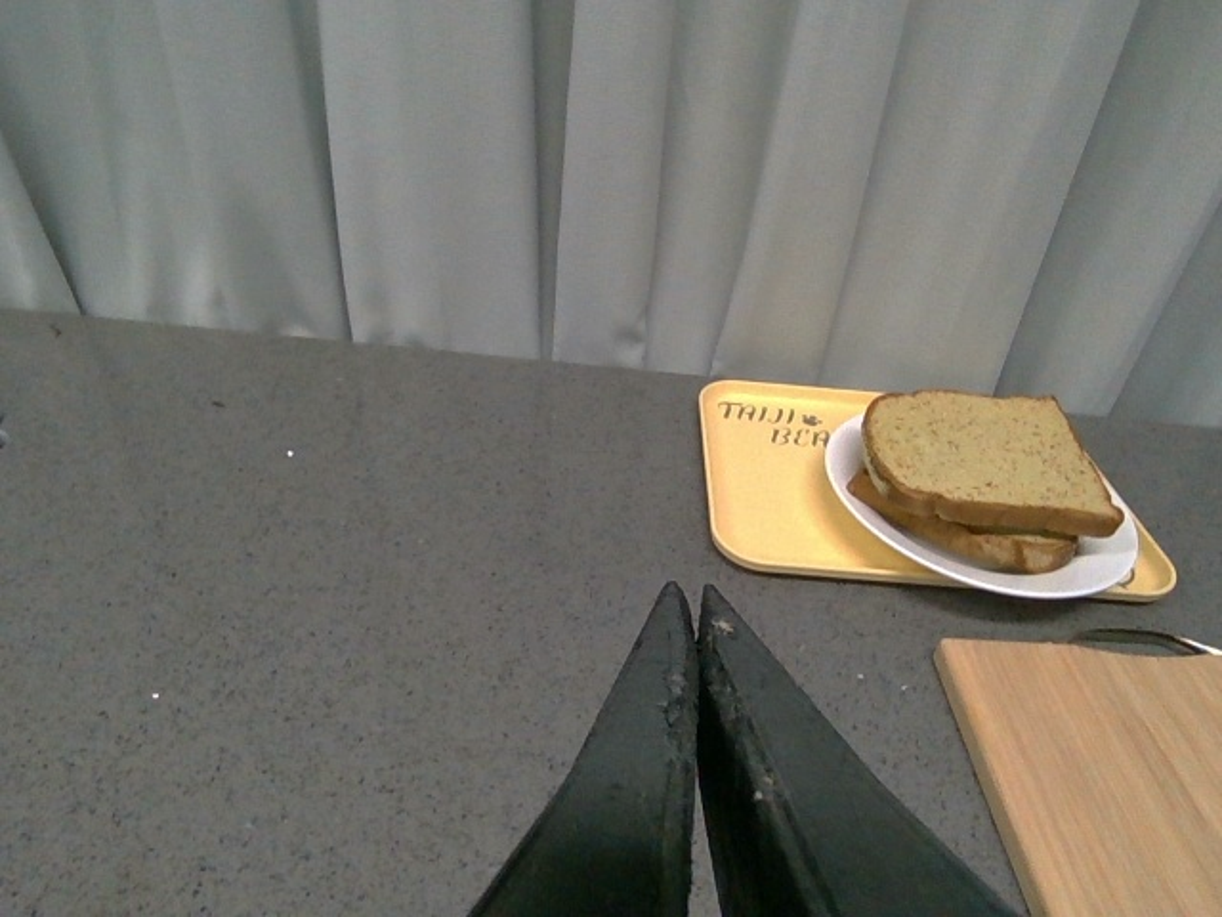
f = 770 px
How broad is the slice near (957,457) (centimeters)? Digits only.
14.8

